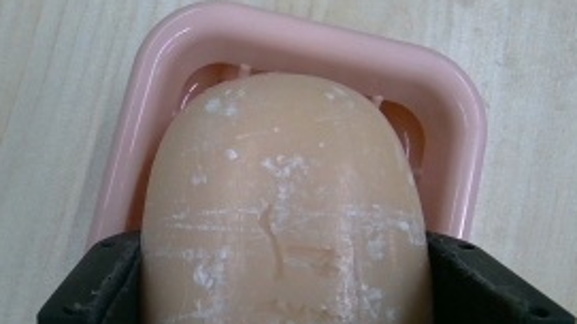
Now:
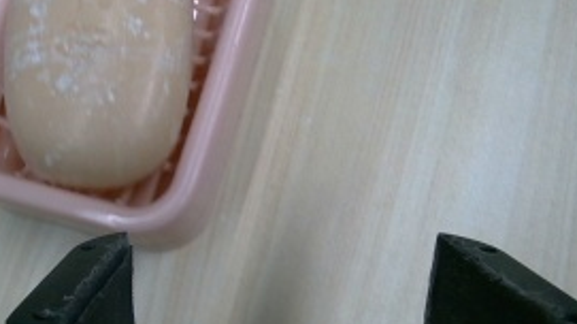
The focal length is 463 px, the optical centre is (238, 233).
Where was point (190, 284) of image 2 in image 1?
out of view
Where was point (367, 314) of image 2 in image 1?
out of view
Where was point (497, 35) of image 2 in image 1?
out of view
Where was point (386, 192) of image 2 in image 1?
out of view
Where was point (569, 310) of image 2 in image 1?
on the gripper
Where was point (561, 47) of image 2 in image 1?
out of view
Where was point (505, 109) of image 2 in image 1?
out of view
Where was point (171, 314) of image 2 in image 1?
out of view
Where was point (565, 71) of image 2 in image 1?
out of view
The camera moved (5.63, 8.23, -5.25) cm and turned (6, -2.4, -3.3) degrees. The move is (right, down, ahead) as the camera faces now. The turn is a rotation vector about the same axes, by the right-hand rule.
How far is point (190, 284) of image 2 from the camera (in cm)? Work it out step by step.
Match in image 1: out of view, so can't triangulate
Depth ≈ 16.4 cm
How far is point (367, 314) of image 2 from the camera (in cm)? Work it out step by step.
Match in image 1: out of view, so can't triangulate
Depth ≈ 16.2 cm
